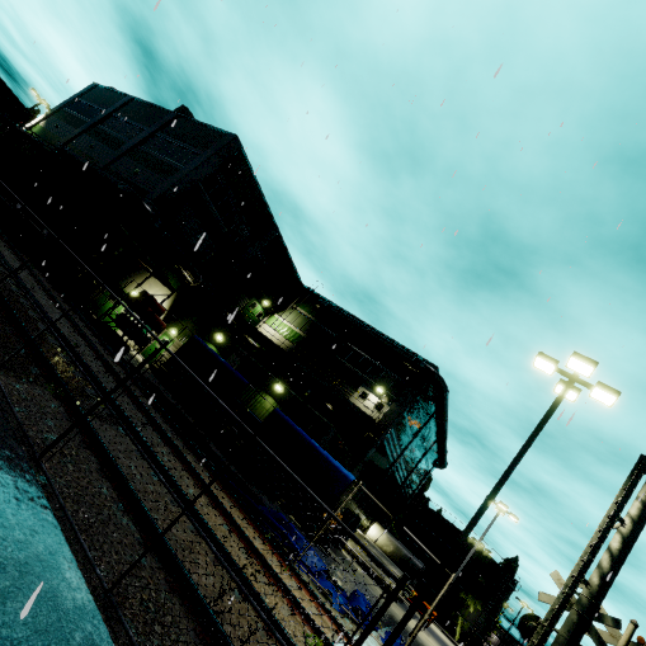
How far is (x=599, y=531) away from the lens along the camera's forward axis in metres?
10.8

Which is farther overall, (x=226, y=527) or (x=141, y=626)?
(x=226, y=527)

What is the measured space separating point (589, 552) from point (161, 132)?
117 ft

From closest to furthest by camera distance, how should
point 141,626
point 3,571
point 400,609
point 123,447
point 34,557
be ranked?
point 3,571, point 34,557, point 141,626, point 123,447, point 400,609

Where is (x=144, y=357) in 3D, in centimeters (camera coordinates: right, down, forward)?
(-1312, 253, 2971)

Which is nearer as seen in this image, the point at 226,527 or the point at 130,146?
the point at 226,527

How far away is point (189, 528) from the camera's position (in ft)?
23.6

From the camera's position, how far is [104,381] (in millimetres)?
11966

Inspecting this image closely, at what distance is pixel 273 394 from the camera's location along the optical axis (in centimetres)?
2536

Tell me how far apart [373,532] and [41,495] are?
128 ft

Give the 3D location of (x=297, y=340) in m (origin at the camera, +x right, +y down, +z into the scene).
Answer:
(-2.36, 1.66, 37.26)

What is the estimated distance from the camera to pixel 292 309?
38714mm

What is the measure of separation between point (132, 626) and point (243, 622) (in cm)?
246

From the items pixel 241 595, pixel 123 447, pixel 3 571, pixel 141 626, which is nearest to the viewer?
pixel 3 571

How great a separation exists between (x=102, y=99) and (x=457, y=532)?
71.8 meters

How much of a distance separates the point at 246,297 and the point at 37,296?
71.9 ft

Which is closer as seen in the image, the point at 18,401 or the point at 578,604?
the point at 18,401

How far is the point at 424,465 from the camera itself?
156 ft

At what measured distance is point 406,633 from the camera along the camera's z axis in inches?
772

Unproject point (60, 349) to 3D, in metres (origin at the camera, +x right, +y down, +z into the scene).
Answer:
(-6.83, 0.70, 10.54)

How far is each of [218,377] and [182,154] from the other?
65.7 ft

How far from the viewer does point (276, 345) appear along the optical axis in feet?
110

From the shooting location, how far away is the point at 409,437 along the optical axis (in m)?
36.6
